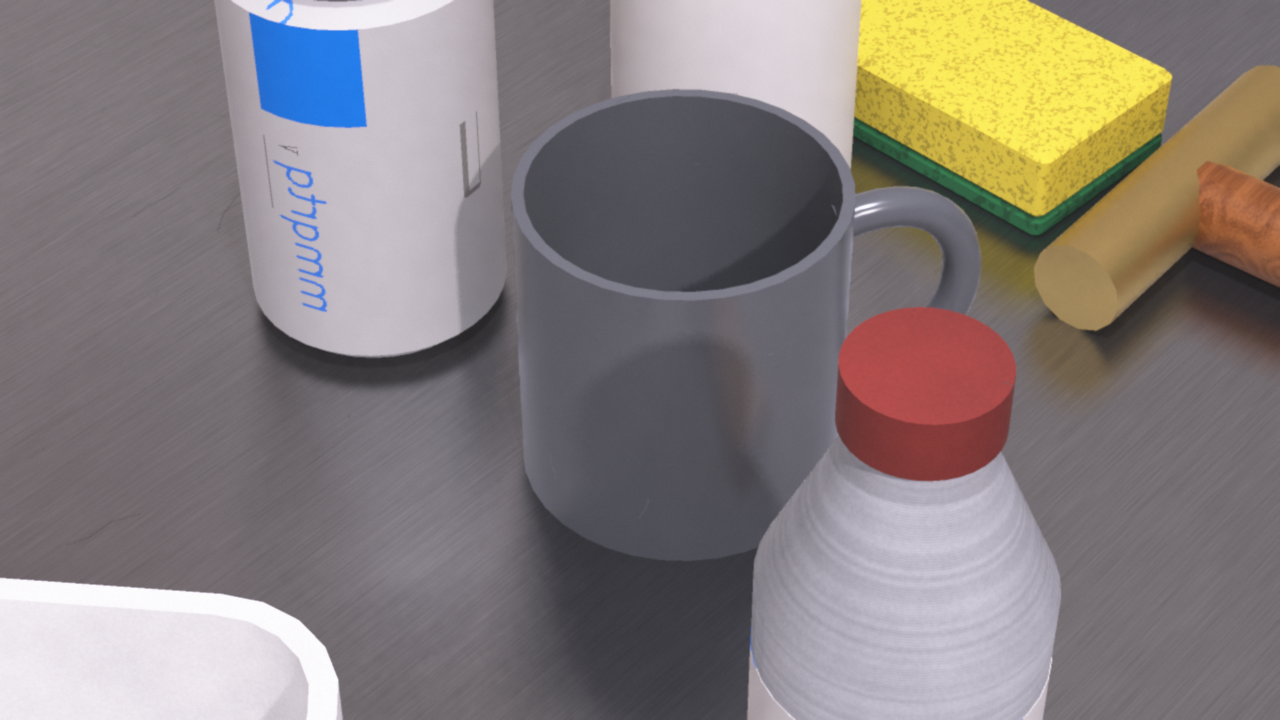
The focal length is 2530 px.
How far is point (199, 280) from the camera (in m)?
0.715
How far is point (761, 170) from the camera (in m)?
0.643
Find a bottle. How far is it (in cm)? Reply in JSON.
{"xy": [908, 544], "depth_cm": 43.3}
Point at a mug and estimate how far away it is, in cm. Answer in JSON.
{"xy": [700, 372], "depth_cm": 59.1}
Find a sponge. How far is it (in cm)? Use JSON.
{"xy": [1005, 103], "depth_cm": 72.9}
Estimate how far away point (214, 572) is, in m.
0.630
